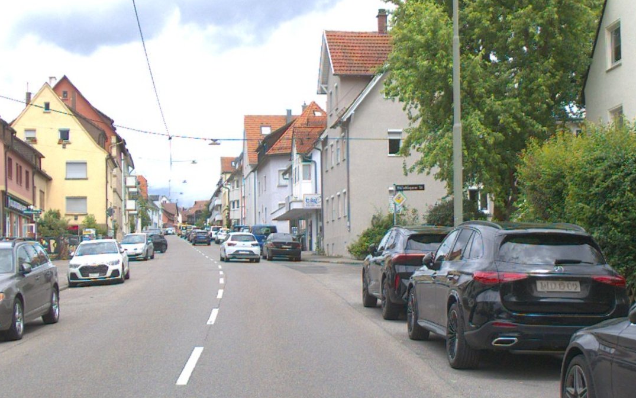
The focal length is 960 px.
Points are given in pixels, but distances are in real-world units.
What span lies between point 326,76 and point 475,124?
85.5ft

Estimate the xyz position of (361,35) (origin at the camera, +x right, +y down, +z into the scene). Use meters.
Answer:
(2.56, -9.08, 55.98)

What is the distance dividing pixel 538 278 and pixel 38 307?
29.9 feet

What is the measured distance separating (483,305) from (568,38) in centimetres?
2584

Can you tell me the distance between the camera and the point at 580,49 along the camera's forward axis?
119 ft

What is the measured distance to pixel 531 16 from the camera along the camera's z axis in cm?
3329

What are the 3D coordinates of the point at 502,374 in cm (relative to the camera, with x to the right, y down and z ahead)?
(199, 179, 1023)

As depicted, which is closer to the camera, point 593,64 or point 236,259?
point 593,64

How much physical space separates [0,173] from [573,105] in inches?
1475

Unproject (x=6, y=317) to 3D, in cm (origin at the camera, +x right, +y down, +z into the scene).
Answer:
(-460, 167, 1411)

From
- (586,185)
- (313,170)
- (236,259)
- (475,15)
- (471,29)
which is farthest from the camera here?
(313,170)

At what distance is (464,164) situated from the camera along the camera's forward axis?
3565 centimetres

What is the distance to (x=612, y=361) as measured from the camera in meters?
6.57

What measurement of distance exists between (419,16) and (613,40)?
6900 mm

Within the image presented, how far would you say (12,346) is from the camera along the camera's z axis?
549 inches

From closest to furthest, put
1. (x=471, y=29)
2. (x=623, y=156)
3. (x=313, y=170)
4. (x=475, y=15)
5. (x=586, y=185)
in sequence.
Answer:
(x=623, y=156)
(x=586, y=185)
(x=475, y=15)
(x=471, y=29)
(x=313, y=170)

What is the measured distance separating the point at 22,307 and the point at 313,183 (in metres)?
51.4

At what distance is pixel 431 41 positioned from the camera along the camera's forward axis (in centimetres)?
3314

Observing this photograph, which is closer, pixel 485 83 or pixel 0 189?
pixel 485 83

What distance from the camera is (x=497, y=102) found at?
34.1m

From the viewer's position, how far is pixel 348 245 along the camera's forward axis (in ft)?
170

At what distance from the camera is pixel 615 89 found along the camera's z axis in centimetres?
3292

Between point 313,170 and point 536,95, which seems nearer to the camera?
point 536,95
